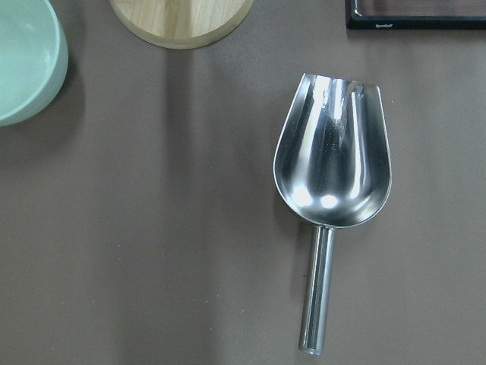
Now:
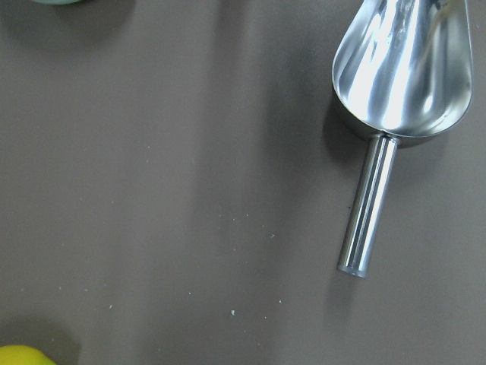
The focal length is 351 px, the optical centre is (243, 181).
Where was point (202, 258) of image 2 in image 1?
[182, 340]
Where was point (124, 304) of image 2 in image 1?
out of view
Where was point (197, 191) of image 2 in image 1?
[169, 280]
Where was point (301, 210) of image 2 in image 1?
[263, 284]
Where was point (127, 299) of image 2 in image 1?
out of view
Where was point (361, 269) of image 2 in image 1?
[318, 348]
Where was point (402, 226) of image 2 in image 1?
[350, 287]
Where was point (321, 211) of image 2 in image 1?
[281, 283]
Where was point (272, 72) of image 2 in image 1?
[223, 162]
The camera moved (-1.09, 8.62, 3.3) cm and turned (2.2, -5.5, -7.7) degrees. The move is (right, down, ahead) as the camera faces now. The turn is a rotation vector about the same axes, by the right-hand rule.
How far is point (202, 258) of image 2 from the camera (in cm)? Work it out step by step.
Match in image 1: (182, 340)
Lens distortion: small
Corrected for the turn = (182, 340) rotated by (-2.2, 5.5, 7.7) degrees = (194, 347)
Disparity in y = 347 - 258 = 89 px
Pixels from centre = 347 - 181 = 166 px
Depth = (focal length · move down - pixels from centre · move ahead) / disparity = (351 · 8.62 - 166 · 3.3) / 89 = (3025.62 - 547.8) / 89 = 2477.82 / 89 = 27.8 cm
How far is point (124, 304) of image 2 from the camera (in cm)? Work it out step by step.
Match in image 1: out of view, so can't triangulate
Depth ≈ 28.0 cm
